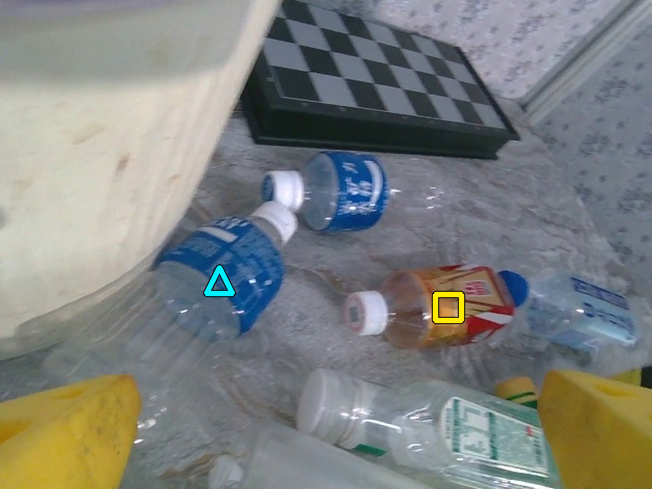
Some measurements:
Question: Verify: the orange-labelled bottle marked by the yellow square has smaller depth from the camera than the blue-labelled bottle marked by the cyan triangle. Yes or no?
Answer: no

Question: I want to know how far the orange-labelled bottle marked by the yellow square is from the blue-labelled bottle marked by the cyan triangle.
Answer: Roughly 16.0 cm in a straight line.

